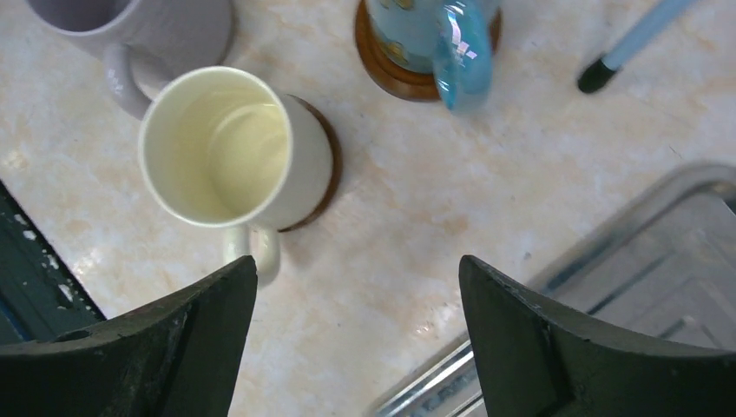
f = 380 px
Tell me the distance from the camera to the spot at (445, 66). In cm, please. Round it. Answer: 24 cm
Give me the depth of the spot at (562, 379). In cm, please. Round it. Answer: 7 cm
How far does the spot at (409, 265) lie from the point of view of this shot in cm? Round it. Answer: 29 cm
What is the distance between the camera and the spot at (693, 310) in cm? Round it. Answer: 27 cm
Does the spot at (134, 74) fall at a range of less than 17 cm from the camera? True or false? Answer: false
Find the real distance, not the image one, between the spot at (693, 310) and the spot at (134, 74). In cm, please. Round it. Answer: 41 cm
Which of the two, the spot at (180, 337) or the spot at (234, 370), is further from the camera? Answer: the spot at (234, 370)
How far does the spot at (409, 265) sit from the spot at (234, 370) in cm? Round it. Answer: 19 cm
